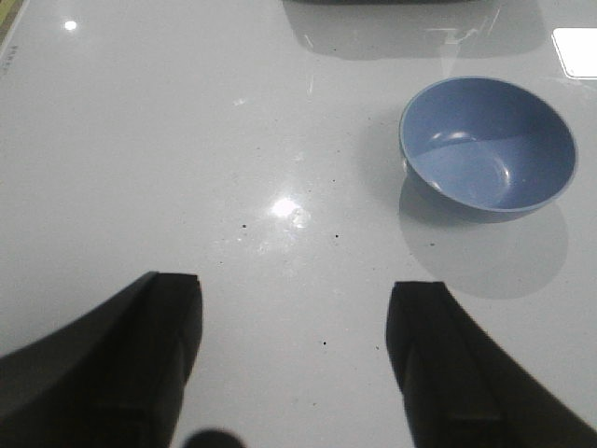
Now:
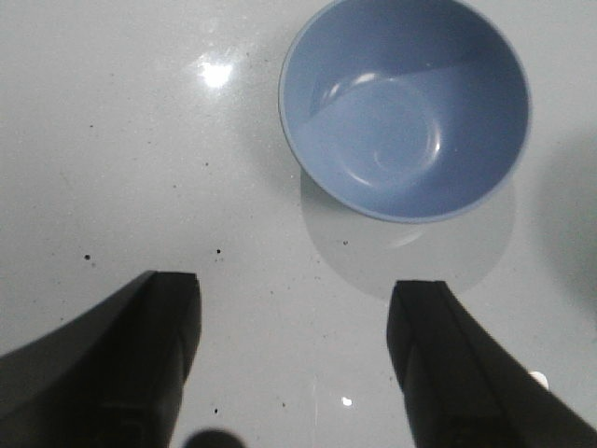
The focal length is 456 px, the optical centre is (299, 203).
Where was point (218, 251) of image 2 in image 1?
[336, 236]
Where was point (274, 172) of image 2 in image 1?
[382, 192]
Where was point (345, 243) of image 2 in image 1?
[432, 244]
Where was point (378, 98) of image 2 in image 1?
[462, 154]
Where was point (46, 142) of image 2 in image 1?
[227, 154]
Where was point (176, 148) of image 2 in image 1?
[314, 169]
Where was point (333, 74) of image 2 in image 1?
[431, 132]
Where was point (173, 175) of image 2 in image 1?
[309, 184]
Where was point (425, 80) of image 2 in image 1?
[498, 145]
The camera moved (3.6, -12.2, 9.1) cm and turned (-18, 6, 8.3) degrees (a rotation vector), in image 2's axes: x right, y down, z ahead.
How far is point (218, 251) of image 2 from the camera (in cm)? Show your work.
Match in image 1: (336, 236)
Lens distortion: small
With the camera's turn undone = (336, 236) rotated by (18, -6, -8.3) degrees = (282, 89)
Shift in y = 89 - 251 = -162 px
Pixels from centre = 89 - 203 = -114 px
Depth = (focal length × move down - pixels from centre × move ahead) / shift = (456 × (-12.2) - (-114) × 9.1) / (-162) = (-5563.2 - (-1037.4)) / (-162) = -4525.8 / (-162) = 27.9 cm
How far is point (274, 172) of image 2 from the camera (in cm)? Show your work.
Match in image 1: (382, 192)
Lens distortion: small
With the camera's turn undone = (382, 192) rotated by (18, -6, -8.3) degrees = (323, 35)
Shift in y = 35 - 172 = -137 px
Pixels from centre = 35 - 203 = -168 px
Depth = (focal length × move down - pixels from centre × move ahead) / shift = (456 × (-12.2) - (-168) × 9.1) / (-137) = (-5563.2 - (-1528.8)) / (-137) = -4034.4 / (-137) = 29.4 cm
